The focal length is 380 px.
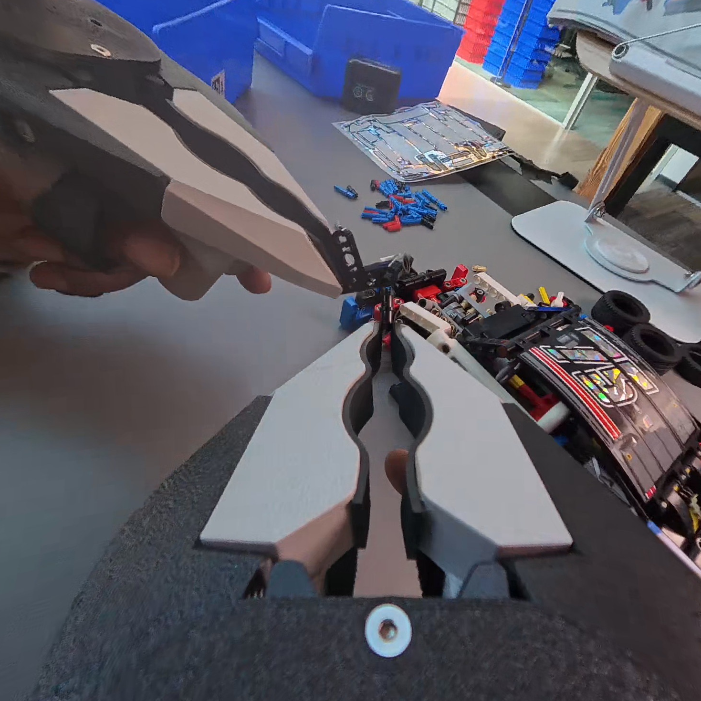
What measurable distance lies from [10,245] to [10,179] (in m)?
0.04

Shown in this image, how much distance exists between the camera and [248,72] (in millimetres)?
512

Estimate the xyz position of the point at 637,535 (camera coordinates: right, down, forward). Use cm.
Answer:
(4.9, 3.1, 5.9)

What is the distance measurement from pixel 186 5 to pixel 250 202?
0.53 m

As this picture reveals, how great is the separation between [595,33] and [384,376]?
0.39m

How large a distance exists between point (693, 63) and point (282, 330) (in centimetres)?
38.3

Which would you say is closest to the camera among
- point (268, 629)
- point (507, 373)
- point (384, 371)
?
point (268, 629)

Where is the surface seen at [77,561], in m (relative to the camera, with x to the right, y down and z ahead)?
(-0.106, 0.084, 0.162)

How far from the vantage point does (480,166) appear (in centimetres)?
52.5

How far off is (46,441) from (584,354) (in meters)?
0.26

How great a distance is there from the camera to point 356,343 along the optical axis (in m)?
0.12

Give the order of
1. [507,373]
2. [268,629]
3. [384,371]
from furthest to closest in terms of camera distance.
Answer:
[384,371]
[507,373]
[268,629]

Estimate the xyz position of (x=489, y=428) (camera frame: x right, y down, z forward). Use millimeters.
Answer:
(32, 18, 83)

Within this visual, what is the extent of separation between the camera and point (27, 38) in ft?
0.42

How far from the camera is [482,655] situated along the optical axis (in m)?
0.04

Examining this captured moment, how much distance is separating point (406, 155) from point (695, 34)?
0.917ft

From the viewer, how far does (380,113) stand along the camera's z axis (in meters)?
0.55

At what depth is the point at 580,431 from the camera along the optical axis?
166mm

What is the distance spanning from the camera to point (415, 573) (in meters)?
0.17

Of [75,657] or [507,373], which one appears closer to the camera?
[75,657]

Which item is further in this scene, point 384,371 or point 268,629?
point 384,371

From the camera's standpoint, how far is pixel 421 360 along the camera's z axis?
108 millimetres
